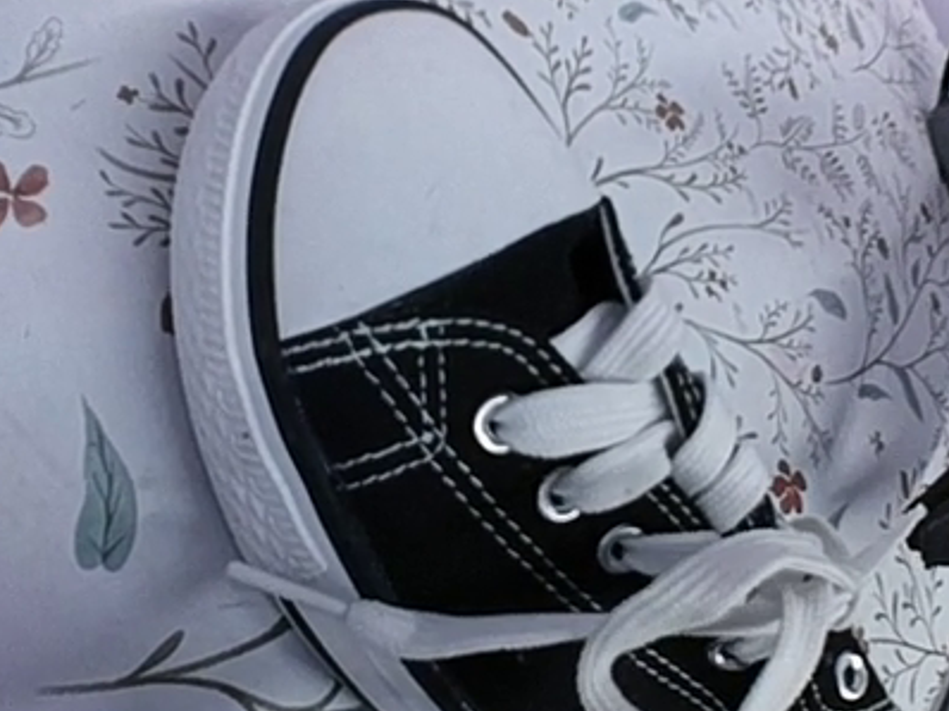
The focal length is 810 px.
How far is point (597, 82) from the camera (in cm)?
22.4
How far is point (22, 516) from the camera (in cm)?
10.5
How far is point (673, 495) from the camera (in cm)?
13.7
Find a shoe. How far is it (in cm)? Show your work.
Pixel: (473, 464)
Opposite edges: (358, 691), (729, 414)
Apparent size = sqrt((729 - 358)**2 + (691 - 414)**2) = 463 px
Real size ~ 7.7 cm
Depth = focal length * real size / apparent size = 810 * 7.7 / 463 = 13.5 cm
